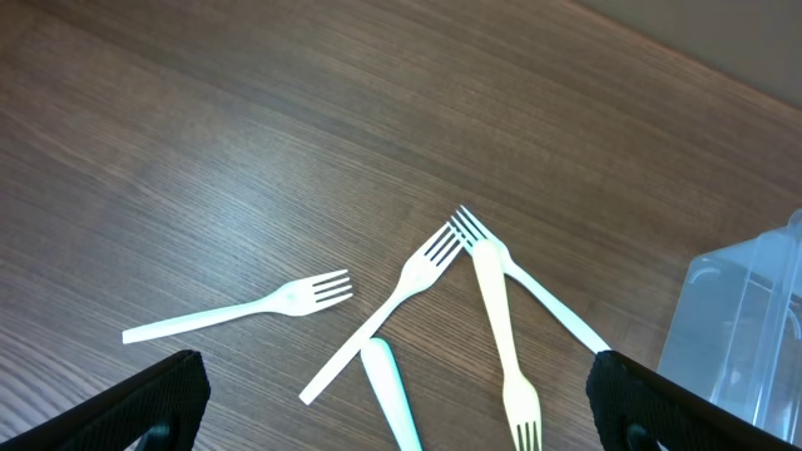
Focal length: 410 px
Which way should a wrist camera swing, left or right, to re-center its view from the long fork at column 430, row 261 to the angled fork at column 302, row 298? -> left
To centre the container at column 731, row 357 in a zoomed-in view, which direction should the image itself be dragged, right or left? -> left
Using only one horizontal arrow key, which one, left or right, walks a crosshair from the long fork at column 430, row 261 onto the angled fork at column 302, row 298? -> left
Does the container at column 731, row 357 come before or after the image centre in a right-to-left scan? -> before
